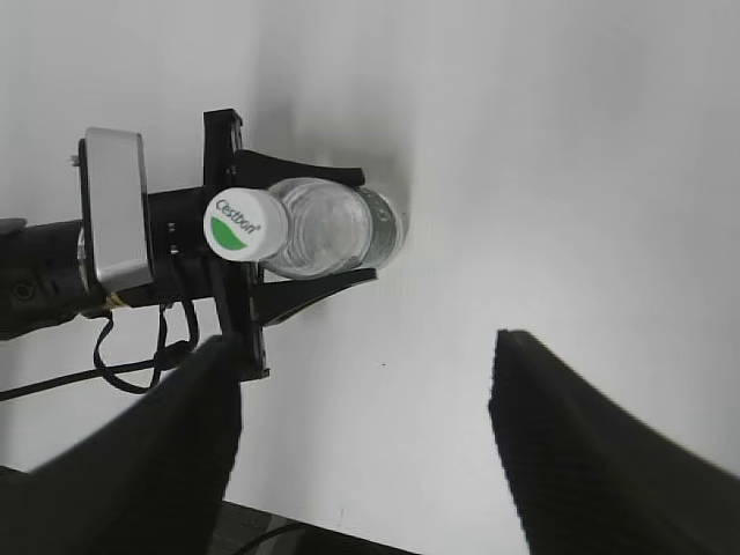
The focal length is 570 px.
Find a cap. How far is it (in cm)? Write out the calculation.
Position in the image: (245, 220)
Edge pixels: (204, 225), (287, 225)
Size in the image = 287 - 204 = 83 px
Actual size ~ 3.6 cm
Depth = focal length * actual size / size in the image = 570 * 3.6 / 83 = 24.7 cm
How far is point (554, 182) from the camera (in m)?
0.374
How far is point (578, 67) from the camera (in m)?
0.365
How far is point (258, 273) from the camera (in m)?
0.314
